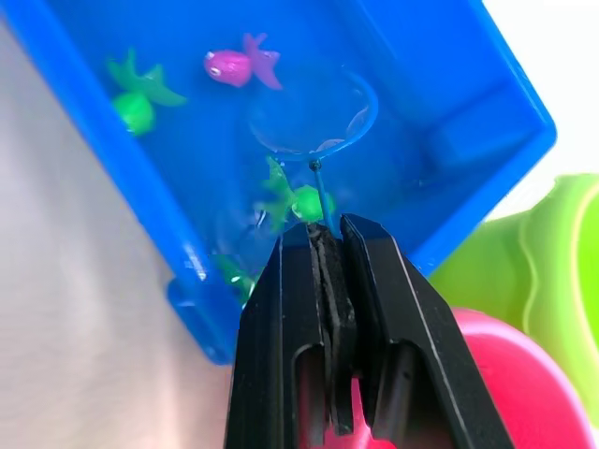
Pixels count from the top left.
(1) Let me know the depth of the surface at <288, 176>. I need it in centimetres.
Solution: approx. 19.2 cm
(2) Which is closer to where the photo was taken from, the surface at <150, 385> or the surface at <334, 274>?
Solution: the surface at <334, 274>
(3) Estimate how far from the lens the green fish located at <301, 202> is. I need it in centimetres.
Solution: approx. 18.8 cm
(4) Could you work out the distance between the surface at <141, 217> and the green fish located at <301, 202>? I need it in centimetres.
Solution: approx. 9.3 cm
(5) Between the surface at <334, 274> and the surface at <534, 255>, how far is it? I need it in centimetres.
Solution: approx. 14.9 cm
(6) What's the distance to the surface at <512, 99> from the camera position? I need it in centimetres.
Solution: approx. 21.1 cm
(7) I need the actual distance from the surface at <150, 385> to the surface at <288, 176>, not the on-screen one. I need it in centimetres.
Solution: approx. 11.8 cm
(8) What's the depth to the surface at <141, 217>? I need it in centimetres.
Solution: approx. 10.8 cm
